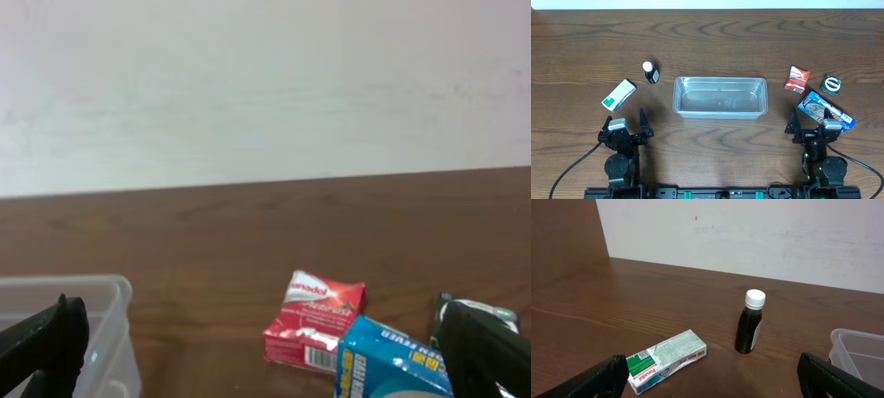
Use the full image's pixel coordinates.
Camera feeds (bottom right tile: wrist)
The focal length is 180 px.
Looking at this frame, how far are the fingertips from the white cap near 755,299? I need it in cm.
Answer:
Something like 18.8 cm.
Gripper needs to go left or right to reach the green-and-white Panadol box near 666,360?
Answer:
Left.
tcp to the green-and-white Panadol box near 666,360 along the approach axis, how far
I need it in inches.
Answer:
4.9 in more.
